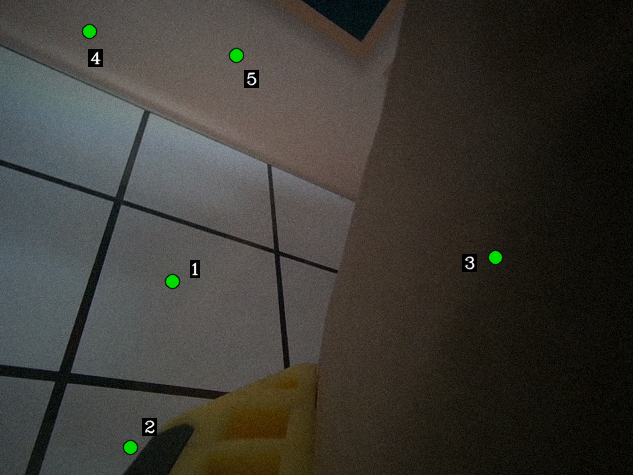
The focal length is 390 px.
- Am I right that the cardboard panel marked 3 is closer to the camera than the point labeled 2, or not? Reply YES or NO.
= YES
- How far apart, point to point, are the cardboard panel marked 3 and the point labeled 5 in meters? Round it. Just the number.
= 0.30
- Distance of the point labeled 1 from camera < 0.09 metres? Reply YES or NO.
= NO
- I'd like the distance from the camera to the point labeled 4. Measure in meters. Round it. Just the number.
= 0.27
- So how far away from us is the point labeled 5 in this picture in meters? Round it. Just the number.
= 0.29
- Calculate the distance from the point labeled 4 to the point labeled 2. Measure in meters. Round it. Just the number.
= 0.27
